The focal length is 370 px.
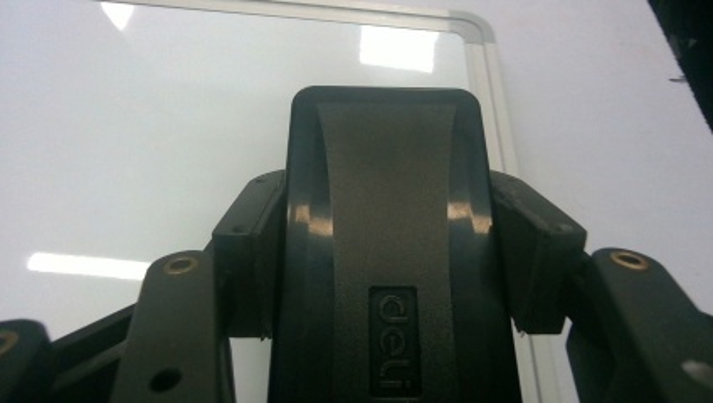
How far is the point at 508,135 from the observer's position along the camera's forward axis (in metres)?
0.18

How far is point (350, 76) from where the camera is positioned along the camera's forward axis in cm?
19.6

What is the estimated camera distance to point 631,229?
16.9 cm

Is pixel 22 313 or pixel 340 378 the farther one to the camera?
pixel 22 313

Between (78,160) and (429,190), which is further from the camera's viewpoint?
(78,160)

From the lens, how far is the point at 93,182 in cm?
15.7

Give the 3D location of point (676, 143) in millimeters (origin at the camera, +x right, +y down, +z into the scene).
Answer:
(175, -31, 198)

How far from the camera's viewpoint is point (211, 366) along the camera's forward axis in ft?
0.16

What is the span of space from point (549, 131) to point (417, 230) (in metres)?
0.15

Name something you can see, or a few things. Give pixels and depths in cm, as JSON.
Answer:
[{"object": "black board eraser", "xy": [387, 168], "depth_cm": 8.3}, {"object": "whiteboard", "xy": [169, 126], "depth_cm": 17.4}]

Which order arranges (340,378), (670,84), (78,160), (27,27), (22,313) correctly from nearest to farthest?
1. (340,378)
2. (22,313)
3. (78,160)
4. (27,27)
5. (670,84)

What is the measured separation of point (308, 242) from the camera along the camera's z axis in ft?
0.26

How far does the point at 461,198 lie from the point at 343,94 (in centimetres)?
3.7

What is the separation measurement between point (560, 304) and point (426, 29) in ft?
0.62

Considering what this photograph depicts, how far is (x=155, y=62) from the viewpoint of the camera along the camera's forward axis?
0.625ft

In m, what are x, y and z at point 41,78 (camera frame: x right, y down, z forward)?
(-0.156, -0.061, 0.180)

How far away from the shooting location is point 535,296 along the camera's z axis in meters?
0.07

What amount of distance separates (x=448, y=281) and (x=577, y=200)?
0.14 m
